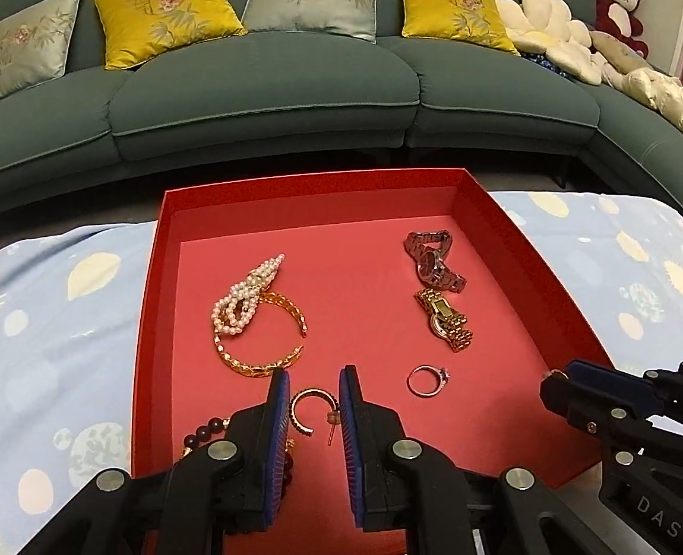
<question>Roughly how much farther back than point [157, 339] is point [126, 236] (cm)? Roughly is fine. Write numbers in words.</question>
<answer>ten centimetres</answer>
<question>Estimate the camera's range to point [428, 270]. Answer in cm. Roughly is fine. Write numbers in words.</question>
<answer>twenty-five centimetres</answer>
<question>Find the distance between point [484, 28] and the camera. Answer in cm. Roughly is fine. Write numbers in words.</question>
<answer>ninety-six centimetres</answer>
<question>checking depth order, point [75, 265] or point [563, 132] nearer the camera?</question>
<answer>point [75, 265]</answer>
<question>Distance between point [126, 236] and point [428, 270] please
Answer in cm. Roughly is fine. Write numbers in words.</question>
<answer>twenty-five centimetres</answer>
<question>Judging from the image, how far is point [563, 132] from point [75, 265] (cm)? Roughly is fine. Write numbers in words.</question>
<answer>one hundred eighteen centimetres</answer>
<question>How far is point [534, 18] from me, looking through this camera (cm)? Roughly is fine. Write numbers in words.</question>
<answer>one hundred five centimetres</answer>
